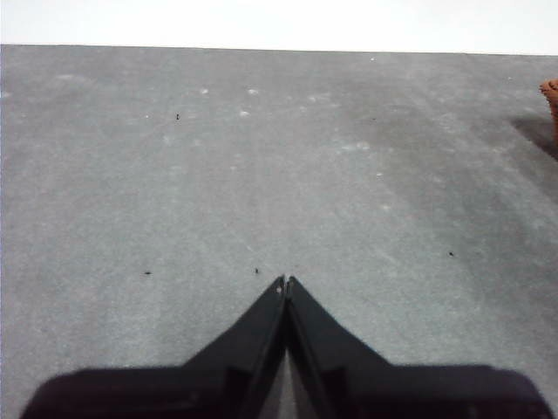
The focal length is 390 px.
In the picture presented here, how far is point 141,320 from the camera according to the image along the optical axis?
238 millimetres

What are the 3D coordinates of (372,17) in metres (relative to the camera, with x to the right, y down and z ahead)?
(0.148, -0.327, 0.677)

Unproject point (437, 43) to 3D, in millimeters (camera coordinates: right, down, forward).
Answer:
(273, -301, 718)

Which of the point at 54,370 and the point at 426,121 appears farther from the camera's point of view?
the point at 426,121

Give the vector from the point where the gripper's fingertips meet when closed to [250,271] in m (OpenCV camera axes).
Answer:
(-0.024, 0.015, 0.142)

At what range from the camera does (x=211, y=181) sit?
0.358 meters

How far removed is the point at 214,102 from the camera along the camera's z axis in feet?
1.622

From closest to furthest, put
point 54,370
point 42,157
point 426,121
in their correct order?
point 54,370
point 42,157
point 426,121

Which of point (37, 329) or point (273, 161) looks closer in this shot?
point (37, 329)

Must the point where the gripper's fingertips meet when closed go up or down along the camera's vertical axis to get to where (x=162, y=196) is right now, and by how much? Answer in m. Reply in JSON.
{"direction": "up", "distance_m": 0.038}

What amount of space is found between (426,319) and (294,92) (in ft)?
1.239

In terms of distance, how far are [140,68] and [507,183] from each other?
0.497 meters

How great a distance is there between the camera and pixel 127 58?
1.990 ft

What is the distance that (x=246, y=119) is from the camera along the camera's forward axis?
0.464 meters

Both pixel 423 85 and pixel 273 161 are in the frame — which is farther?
pixel 423 85

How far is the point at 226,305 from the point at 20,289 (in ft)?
0.429

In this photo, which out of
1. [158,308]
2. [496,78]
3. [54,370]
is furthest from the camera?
[496,78]

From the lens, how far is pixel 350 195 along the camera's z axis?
35.3 cm

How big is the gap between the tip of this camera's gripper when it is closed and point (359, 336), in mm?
124

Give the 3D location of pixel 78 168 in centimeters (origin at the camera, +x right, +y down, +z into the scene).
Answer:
(-18.8, -3.7, 36.1)

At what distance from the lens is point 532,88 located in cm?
60.4

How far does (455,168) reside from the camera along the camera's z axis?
0.400m

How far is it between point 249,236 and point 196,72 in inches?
14.46

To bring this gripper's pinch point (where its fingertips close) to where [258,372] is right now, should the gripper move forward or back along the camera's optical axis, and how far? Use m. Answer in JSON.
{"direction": "back", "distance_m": 0.052}

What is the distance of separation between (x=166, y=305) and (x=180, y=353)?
0.119 ft

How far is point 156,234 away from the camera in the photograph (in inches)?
11.77

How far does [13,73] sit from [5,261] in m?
0.386
